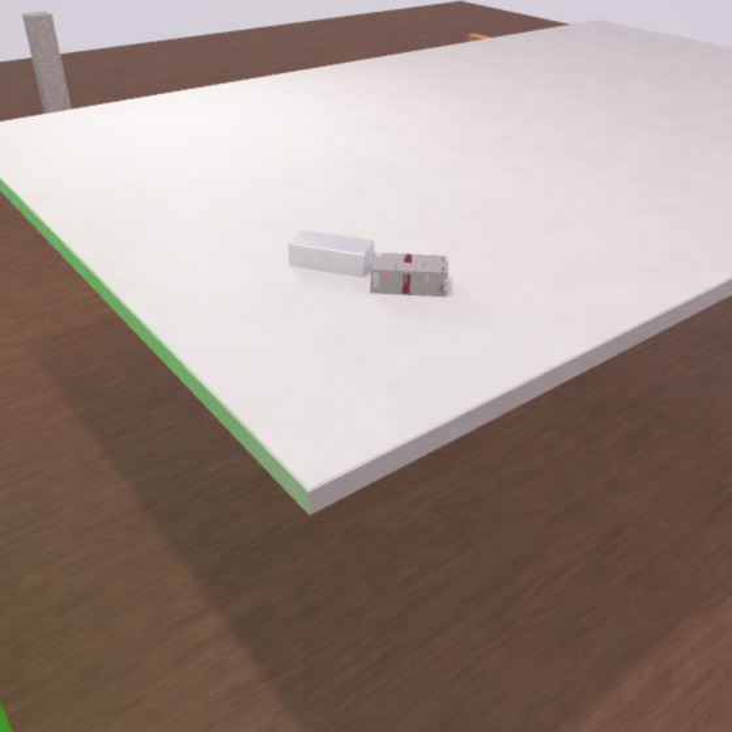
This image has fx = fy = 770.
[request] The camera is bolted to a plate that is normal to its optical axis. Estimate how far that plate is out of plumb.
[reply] 35°.
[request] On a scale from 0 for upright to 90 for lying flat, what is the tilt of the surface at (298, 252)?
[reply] 1°.
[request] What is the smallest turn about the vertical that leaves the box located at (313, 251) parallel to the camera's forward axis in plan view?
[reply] 73°.
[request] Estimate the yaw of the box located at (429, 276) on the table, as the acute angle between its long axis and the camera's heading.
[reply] 85°.
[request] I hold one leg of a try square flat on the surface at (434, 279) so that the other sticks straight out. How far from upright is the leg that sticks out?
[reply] 88°.
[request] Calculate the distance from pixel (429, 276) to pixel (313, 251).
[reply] 14.8 cm.
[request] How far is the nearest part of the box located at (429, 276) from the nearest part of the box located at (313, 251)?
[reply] 0.9 cm.
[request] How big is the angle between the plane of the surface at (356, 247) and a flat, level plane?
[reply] 2°.
